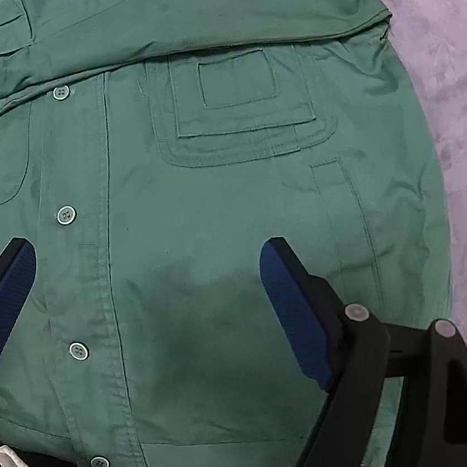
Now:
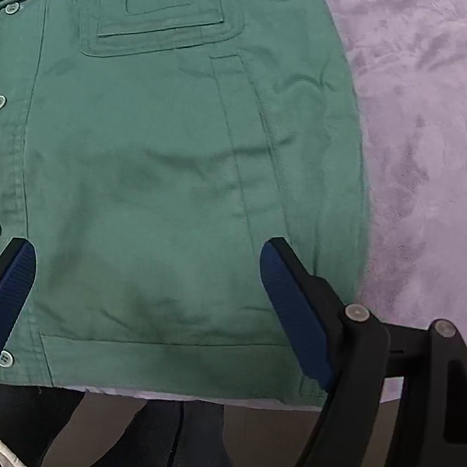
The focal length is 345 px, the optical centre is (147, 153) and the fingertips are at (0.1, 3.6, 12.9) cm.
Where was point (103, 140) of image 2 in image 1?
[204, 268]
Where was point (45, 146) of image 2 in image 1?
[136, 271]
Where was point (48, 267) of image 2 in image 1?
[151, 390]
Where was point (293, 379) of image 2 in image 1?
[381, 449]
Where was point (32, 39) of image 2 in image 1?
[95, 136]
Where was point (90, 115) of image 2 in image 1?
[184, 238]
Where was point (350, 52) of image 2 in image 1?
[438, 145]
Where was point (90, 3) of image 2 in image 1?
[160, 92]
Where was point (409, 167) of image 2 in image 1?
out of view
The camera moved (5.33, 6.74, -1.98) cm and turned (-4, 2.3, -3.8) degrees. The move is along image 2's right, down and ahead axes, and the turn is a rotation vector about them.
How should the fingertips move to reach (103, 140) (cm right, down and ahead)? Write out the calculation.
Match in image 1: (204, 268)
Lens distortion: small
With the camera's turn undone = (204, 268) rotated by (4, -2.3, 3.8) degrees = (182, 244)
Disparity in y = 244 - 140 = 104 px
Pixels from centre = 244 - 153 = 91 px
Depth = (focal length · move down - pixels from centre · move ahead) / disparity = (345 · 6.74 - 91 · (-1.98)) / 104 = (2325.3 - (-180.18)) / 104 = 2505.48 / 104 = 24.1 cm
Right of the camera = (x - centre x) · depth / focal length = (103 - 147) · 24.1 / 345 = -3.1 cm
Down from the camera = (y - centre y) · depth / focal length = (140 - 153) · 24.1 / 345 = -0.9 cm
From the fingertips = (right, down, depth) - fingertips = (-3.1, -0.9, 24.1) - (0.1, 3.6, 12.9) = (-3.2, -4.5, 11.2) cm
Between the fingers? no
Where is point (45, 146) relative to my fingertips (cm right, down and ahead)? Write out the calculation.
Match in image 1: (136, 271)
Lens distortion: small
With the camera's turn undone = (136, 271) rotated by (4, -2.3, 3.8) degrees = (116, 244)
Disparity in y = 244 - 146 = 98 px
Pixels from centre = 244 - 153 = 91 px
Depth = (focal length · move down - pixels from centre · move ahead) / disparity = (345 · 6.74 - 91 · (-1.98)) / 98 = (2325.3 - (-180.18)) / 98 = 2505.48 / 98 = 25.6 cm
Right of the camera ≈ -7.8 cm
Down from the camera ≈ -0.5 cm
From the fingertips = (right, down, depth) - fingertips = (-7.8, -0.5, 25.6) - (0.1, 3.6, 12.9) = (-7.9, -4.1, 12.7) cm
Between the fingers? no
